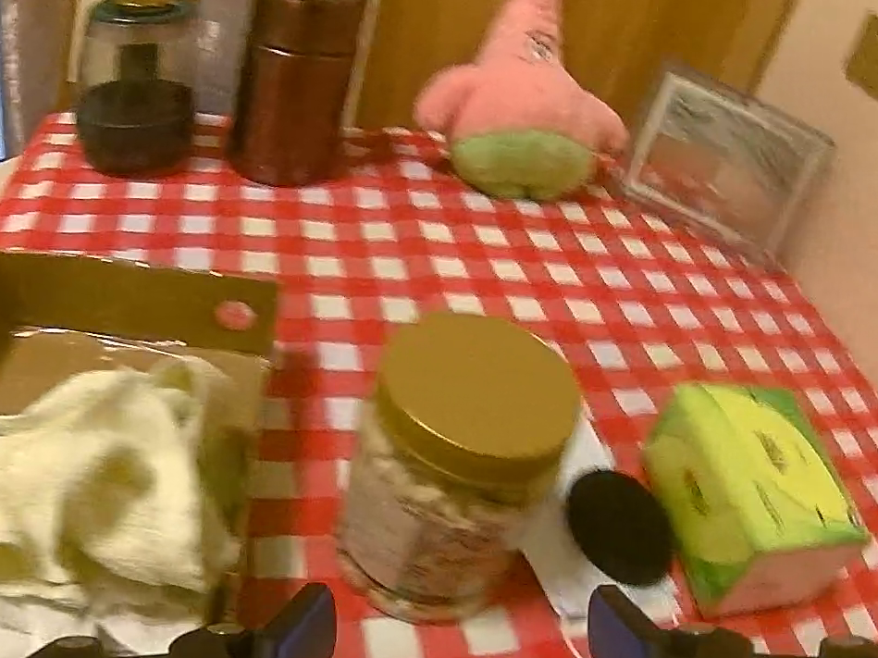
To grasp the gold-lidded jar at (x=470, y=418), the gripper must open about three inches.
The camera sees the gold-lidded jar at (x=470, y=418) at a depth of eleven inches.
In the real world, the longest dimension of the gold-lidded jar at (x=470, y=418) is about six inches.
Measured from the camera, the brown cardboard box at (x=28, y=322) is sixteen inches away.
